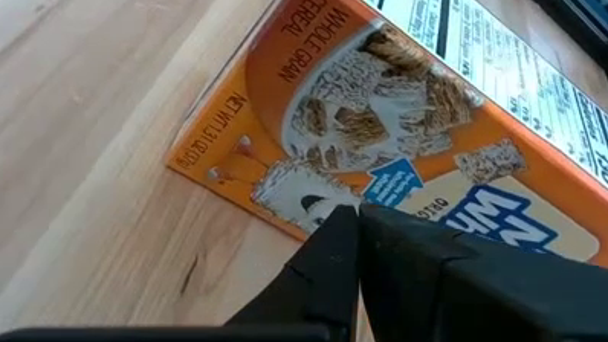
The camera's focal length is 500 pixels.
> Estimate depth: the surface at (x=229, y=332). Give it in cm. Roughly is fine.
4 cm
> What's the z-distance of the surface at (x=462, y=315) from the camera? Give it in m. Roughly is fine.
0.06 m
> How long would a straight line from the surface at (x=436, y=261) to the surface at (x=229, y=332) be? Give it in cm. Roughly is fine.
4 cm
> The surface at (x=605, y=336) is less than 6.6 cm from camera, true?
Yes
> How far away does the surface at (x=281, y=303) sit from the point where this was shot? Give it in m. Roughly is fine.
0.06 m
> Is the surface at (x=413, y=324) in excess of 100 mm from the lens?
No
